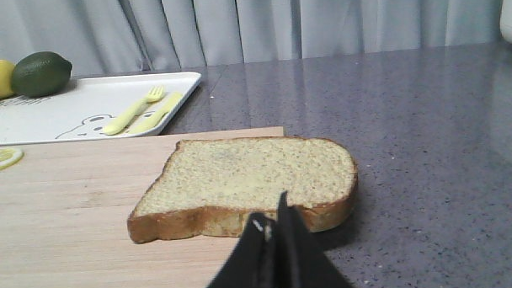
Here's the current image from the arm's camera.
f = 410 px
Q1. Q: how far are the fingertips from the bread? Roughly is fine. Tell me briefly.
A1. From the end effector fingertips to the bread it is 16 centimetres.

